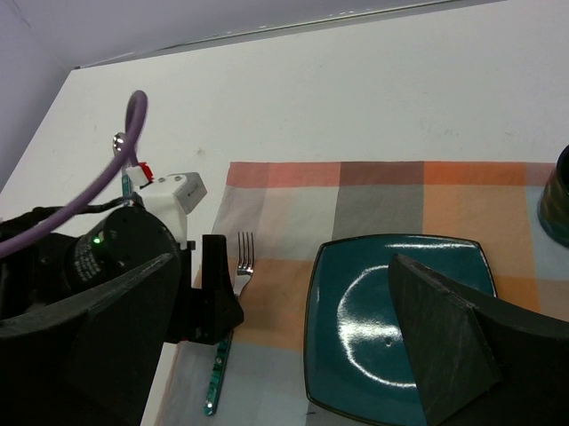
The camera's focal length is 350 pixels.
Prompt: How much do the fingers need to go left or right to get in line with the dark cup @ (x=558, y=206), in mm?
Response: 246 mm right to line up with the dark cup @ (x=558, y=206).

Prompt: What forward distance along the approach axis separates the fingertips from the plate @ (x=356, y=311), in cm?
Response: 7.9 cm from the fingertips.

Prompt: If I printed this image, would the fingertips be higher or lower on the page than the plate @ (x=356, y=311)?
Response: In the image, the fingertips appear higher than the plate @ (x=356, y=311).

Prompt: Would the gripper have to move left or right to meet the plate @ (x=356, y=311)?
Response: My answer: right.

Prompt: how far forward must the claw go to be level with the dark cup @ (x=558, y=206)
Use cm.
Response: Still 12.6 cm.

